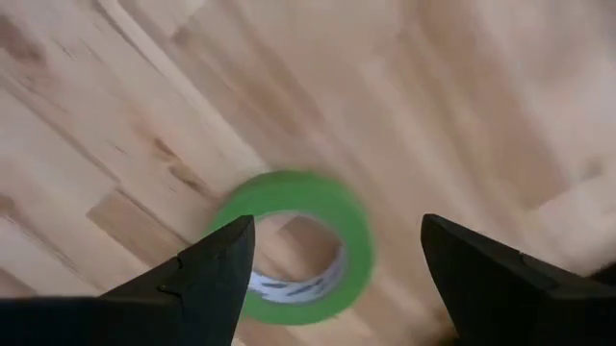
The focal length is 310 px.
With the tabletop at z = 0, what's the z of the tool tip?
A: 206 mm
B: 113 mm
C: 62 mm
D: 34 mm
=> B
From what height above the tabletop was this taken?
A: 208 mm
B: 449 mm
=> A
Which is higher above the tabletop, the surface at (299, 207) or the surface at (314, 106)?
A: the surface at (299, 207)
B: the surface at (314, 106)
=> A
